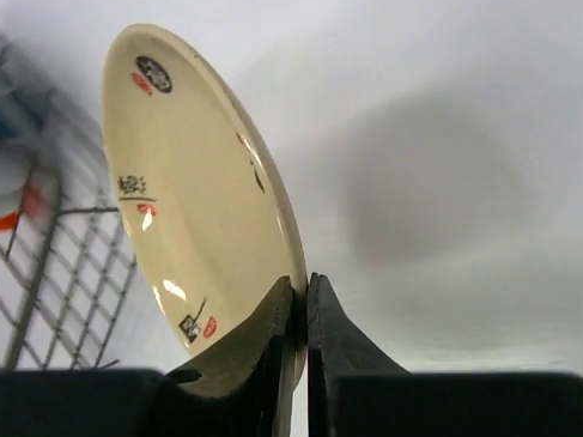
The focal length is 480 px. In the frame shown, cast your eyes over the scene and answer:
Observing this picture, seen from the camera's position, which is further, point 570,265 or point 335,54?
point 335,54

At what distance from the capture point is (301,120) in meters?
0.309

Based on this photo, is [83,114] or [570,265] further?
[83,114]

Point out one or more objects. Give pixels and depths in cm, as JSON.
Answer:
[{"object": "speckled beige plate", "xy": [199, 200], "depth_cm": 21.1}]

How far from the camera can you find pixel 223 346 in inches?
3.64

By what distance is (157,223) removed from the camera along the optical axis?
0.783ft

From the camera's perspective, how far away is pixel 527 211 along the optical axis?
22.2 cm

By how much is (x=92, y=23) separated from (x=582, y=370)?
485 millimetres

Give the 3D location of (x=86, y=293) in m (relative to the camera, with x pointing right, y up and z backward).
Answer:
(-0.202, -0.075, -0.477)

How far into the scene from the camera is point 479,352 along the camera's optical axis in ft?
0.779

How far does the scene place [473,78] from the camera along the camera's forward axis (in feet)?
0.779

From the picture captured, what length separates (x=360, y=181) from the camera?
0.282 meters

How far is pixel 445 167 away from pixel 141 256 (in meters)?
0.165

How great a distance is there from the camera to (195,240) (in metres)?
0.225

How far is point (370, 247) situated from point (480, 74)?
0.112 m

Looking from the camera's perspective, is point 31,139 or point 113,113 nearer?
point 113,113

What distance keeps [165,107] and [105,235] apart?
0.965ft

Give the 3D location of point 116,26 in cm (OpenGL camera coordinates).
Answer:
(-15.8, 17.3, -43.8)
